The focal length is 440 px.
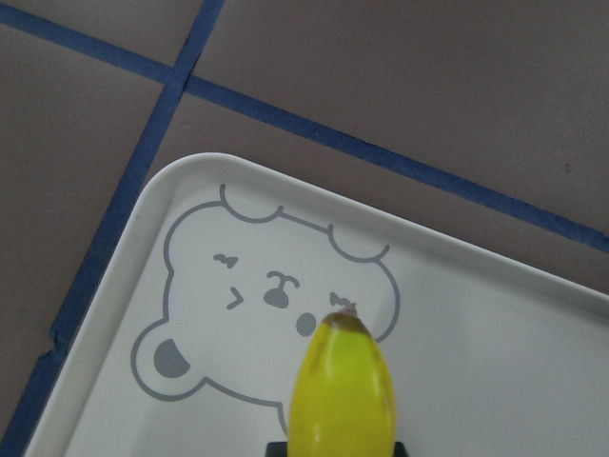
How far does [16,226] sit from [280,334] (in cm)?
12.8

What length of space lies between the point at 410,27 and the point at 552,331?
0.568ft

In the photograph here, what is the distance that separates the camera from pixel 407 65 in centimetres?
23.4

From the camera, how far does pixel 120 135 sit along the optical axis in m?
0.21

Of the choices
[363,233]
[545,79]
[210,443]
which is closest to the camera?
[210,443]

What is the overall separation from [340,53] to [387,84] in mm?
29

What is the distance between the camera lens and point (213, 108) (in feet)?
0.71

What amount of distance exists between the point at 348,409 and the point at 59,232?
0.488 feet

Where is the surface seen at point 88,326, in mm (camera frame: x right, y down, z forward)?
(-89, 39, 182)

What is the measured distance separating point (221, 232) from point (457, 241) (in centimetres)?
11.0

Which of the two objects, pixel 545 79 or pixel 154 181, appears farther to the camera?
pixel 545 79

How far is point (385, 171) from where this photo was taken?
0.22 m

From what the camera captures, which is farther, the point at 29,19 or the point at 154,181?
the point at 29,19

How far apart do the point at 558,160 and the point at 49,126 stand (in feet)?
0.84

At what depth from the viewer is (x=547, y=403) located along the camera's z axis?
209 millimetres

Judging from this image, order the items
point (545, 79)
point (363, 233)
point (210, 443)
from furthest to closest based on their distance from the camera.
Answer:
point (545, 79)
point (363, 233)
point (210, 443)

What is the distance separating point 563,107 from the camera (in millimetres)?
241

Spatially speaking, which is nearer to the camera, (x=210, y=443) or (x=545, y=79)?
(x=210, y=443)

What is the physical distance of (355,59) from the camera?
231 mm

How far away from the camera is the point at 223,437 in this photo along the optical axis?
0.19 m

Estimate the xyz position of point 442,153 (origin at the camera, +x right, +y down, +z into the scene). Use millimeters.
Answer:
(70, -40, 227)

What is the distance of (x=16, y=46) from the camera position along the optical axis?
0.21 m

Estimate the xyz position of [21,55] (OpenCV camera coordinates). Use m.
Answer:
(-0.136, -0.084, 0.212)
